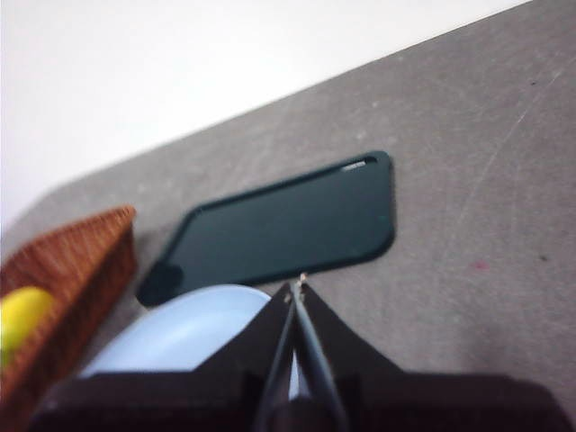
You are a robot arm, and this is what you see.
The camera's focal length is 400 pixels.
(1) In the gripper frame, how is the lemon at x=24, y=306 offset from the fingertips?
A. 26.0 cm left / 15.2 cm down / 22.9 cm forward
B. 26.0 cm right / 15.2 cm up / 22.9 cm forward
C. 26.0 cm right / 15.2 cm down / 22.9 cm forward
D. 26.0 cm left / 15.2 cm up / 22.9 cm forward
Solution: A
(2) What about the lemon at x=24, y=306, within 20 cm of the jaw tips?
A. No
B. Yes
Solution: A
